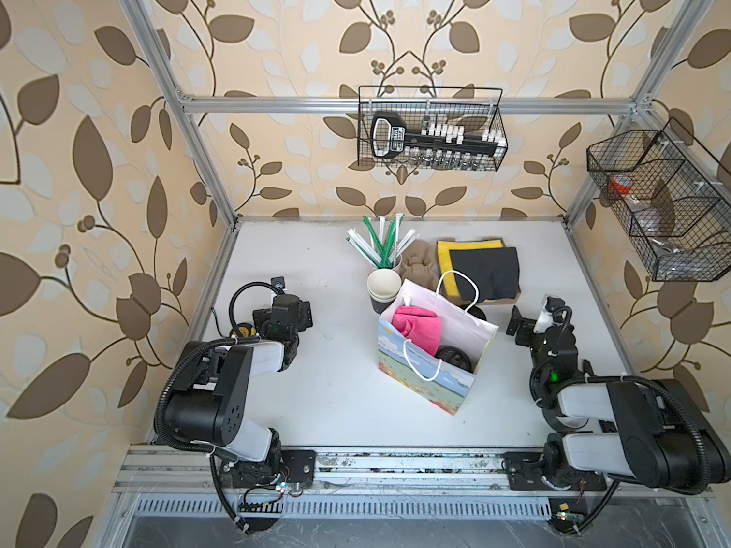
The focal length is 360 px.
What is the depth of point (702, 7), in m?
0.750
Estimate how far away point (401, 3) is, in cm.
77.4
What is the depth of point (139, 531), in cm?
69.6
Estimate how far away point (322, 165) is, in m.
1.098
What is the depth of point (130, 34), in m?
0.789
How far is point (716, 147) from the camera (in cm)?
71.8
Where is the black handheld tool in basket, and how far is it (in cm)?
(390, 138), 86.0 cm
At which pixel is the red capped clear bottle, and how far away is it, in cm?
(619, 181), 88.2 cm
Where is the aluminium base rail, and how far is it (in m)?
(343, 472), 0.763 m
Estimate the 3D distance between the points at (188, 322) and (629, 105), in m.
1.337
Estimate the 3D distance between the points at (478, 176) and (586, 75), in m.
0.373
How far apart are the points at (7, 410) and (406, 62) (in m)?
0.994
